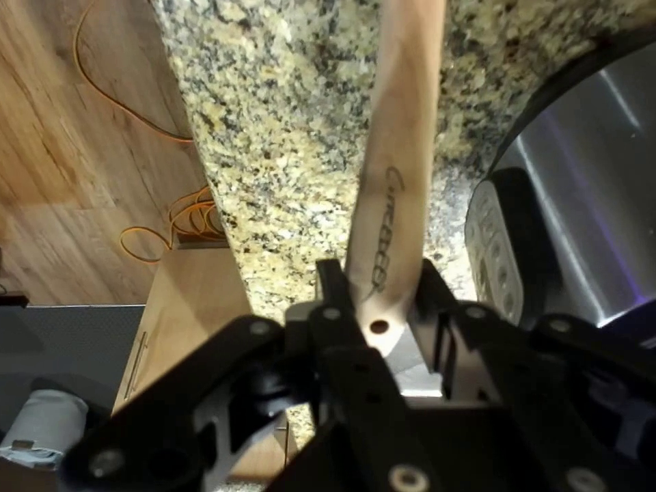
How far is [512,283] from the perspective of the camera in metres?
0.259

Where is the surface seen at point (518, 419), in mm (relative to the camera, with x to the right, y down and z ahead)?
(31, 29, 86)

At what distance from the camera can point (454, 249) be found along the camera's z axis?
453mm

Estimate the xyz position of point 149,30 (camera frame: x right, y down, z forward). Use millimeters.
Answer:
(-440, -532, 1205)

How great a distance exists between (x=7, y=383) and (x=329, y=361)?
3428 millimetres

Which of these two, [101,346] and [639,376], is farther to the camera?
[101,346]

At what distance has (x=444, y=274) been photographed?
0.481m

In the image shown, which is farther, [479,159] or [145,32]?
[145,32]

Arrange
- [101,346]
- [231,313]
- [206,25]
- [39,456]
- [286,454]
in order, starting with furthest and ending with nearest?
[39,456] → [101,346] → [231,313] → [286,454] → [206,25]

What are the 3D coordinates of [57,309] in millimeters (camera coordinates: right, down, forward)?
(-1236, 292, 2196)

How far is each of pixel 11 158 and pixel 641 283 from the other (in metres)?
1.761

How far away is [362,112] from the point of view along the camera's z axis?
0.347 meters

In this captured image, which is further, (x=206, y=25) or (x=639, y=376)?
(x=206, y=25)

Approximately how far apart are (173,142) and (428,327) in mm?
1439

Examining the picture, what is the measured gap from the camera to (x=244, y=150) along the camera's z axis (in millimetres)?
374

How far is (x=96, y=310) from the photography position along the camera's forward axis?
85.89 inches

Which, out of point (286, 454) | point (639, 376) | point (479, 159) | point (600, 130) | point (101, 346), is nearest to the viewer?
point (639, 376)

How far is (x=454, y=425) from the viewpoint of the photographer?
0.307ft

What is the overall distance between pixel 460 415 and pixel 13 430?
3.369 m

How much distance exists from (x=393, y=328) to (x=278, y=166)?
25.3 cm

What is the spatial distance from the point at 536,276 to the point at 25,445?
124.98 inches

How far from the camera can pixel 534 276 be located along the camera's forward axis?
0.813 ft

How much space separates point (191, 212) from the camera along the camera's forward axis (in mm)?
1664
